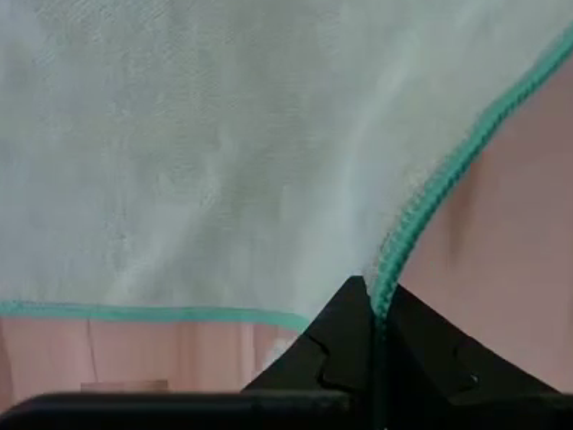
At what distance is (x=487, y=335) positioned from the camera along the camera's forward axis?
0.24 meters

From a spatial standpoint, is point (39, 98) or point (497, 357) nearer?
point (497, 357)

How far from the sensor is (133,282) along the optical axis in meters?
0.24

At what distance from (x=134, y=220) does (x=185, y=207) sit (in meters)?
0.03

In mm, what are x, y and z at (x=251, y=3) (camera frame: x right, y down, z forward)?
(-16, -98, 221)

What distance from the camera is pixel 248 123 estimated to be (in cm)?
22.8

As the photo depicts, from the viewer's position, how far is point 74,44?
222mm

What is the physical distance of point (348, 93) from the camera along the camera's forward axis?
22.7 centimetres

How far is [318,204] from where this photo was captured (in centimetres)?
23.4

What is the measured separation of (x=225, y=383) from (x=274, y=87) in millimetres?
151

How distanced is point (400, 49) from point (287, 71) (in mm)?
56

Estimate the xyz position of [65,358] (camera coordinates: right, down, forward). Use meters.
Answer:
(-0.108, 0.071, 0.240)

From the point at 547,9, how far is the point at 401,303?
21.3 cm

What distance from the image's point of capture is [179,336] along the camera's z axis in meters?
0.24

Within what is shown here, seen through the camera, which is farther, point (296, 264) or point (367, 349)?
point (296, 264)

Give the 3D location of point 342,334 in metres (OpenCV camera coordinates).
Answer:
(0.009, 0.019, 0.074)

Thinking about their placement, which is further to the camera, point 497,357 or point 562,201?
point 562,201

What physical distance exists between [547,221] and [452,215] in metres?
0.05

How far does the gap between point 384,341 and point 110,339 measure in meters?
0.19

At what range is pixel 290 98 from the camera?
0.745ft

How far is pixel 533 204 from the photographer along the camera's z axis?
236 millimetres
